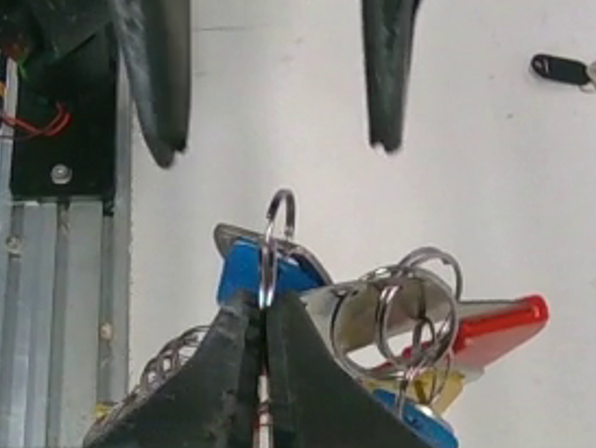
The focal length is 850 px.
what is distance between the surface at x=439, y=232 and the surface at x=16, y=363
Answer in cm. Approximately 28 cm.
What is the distance between the camera and the surface at x=206, y=95? Answer in cm. 61 cm.
depth from camera for the surface at x=16, y=363
Answer in cm. Estimated at 51 cm.
How far does the surface at x=108, y=217 lie from the point of view of this shot? Answer in cm. It's roughly 56 cm from the lens.
What is the depth value of the surface at x=66, y=326? Answer in cm. About 53 cm.
Quick sanity check: the surface at x=439, y=232 more than 83 cm out from the camera? (Y/N) N.
Let me check the distance from the surface at x=315, y=64 to the surface at x=206, y=95. Answer in cm. That's roughly 8 cm.
Report the depth value at the surface at x=293, y=151. Answer in cm. 59 cm.
